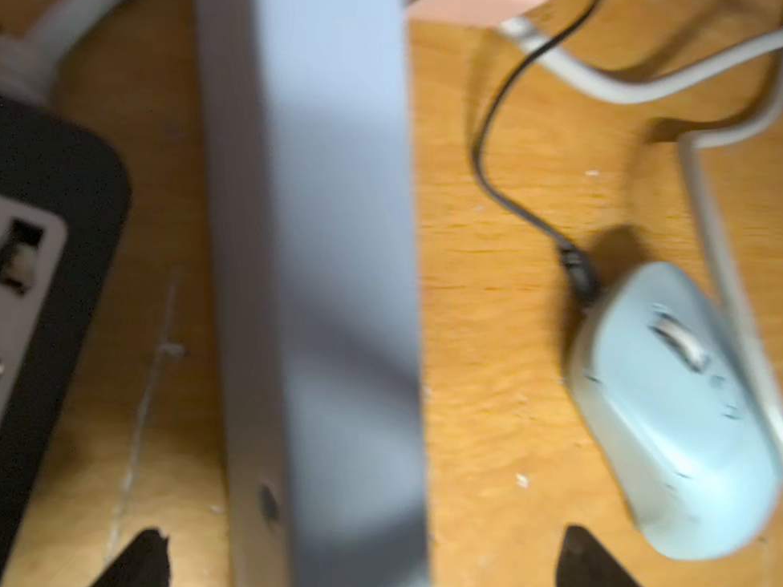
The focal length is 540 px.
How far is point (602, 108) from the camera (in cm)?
19.8
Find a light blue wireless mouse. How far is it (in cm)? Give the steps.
Position in the image: (655, 379)
Endpoints: (612, 287), (741, 546)
Size in pixels = sqrt((741 - 612)^2 + (546 - 287)^2) = 289 px
Actual size: about 9.0 cm
Depth = focal length * actual size / size in pixels = 540 * 9.0 / 289 = 16.8 cm
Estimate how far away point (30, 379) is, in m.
0.083
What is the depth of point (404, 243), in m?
0.092
